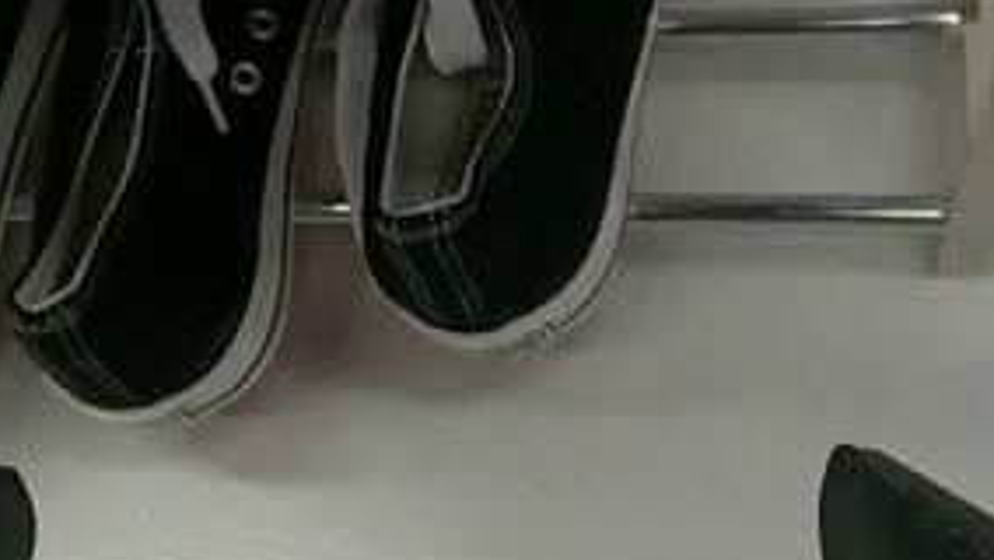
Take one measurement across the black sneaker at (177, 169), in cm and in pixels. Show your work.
Actual size ≈ 6.3 cm
Edges: (50, 140), (289, 196)
Size in the image = √((289 − 50)² + (196 − 140)²) = 245 px
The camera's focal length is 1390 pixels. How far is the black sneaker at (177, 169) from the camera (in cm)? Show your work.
Distance = focal length × actual size ÷ size in the image = 1390 × 6.3 ÷ 245 = 35.7 cm
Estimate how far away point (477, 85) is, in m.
0.318
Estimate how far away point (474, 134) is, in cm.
30.9
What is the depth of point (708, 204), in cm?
39.1
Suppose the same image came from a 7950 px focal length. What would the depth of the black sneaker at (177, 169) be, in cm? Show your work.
Distance = focal length × actual size ÷ size in the image = 7950 × 6.3 ÷ 245 = 204.4 cm
